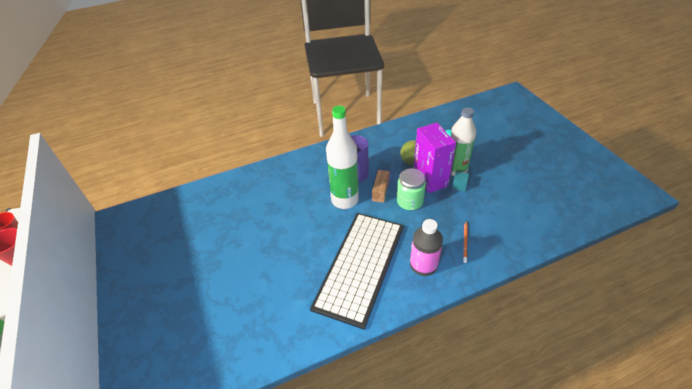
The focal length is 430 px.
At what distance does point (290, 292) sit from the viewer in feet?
3.27

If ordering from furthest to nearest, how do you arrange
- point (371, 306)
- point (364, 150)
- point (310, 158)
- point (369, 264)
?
point (310, 158)
point (364, 150)
point (369, 264)
point (371, 306)

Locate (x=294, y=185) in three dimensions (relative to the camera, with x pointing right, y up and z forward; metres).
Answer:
(-0.149, 0.026, 1.236)

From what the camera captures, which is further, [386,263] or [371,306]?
[386,263]

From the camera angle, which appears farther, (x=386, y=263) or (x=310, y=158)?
(x=310, y=158)

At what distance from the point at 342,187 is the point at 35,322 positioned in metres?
0.69

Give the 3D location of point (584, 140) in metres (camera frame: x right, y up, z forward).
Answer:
(0.735, 0.168, 1.315)

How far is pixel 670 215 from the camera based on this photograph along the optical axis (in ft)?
7.23

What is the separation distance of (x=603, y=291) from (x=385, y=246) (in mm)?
1412

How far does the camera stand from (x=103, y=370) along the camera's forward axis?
890 millimetres

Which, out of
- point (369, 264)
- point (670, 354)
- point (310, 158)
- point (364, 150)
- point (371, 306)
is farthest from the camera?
point (670, 354)

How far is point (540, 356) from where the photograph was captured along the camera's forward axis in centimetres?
174.1

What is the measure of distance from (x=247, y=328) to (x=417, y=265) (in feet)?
1.34

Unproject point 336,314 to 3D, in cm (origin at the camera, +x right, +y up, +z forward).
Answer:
(-2.1, -26.4, 93.7)

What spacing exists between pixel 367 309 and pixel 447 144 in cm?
45.6

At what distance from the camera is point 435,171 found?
44.71 inches

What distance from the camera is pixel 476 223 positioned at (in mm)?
1111

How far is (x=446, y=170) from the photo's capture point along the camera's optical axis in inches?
45.31

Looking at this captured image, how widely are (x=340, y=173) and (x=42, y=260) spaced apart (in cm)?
64.7

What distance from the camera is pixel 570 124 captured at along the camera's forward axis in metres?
1.37

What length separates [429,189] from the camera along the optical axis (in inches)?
46.59

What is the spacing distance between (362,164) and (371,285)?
0.36m
